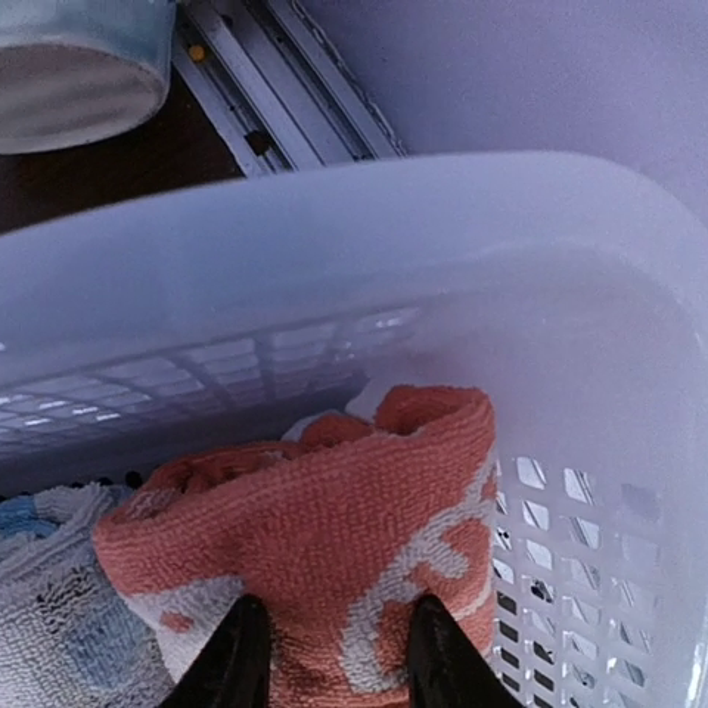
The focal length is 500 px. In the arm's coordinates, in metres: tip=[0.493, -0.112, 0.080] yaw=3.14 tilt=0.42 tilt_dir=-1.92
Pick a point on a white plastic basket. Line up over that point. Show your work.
White plastic basket: pixel (105, 342)
Spot straight below the gripper: (338, 618)
Offset right in the image ≈ -0.027 m
Offset up in the image ≈ 0.057 m
Image right, in the arm's axes = (cos(yaw), sin(yaw)) = (cos(3.14), sin(3.14)) = (-1.000, 0.002)
Image up, in the arm's axes = (-sin(yaw), cos(yaw)) = (-0.002, -1.000)
Move = offset right × image right + offset up × image up = -0.027 × (-1.000, 0.002) + 0.057 × (-0.002, -1.000) = (0.027, -0.057) m
Goal = tip + move = (0.493, -0.112) + (0.027, -0.057) = (0.520, -0.169) m
Distance to move = √(0.027² + (-0.057)²) = 0.063 m
Already lined up (within 0.02 m)? 0.063 ≥ 0.02, so no
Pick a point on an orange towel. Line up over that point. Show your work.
Orange towel: pixel (347, 522)
Spot straight below the gripper: (338, 618)
Offset right in the image ≈ 0.001 m
Offset up in the image ≈ 0.025 m
Image right, in the arm's axes = (cos(yaw), sin(yaw)) = (cos(3.14), sin(3.14)) = (-1.000, 0.002)
Image up, in the arm's axes = (-sin(yaw), cos(yaw)) = (-0.002, -1.000)
Move = offset right × image right + offset up × image up = 0.001 × (-1.000, 0.002) + 0.025 × (-0.002, -1.000) = (-0.001, -0.025) m
Goal = tip + move = (0.493, -0.112) + (-0.001, -0.025) = (0.492, -0.137) m
Distance to move = √((-0.001)² + (-0.025)²) = 0.025 m
Already lined up (within 0.02 m)? 0.025 ≥ 0.02, so no
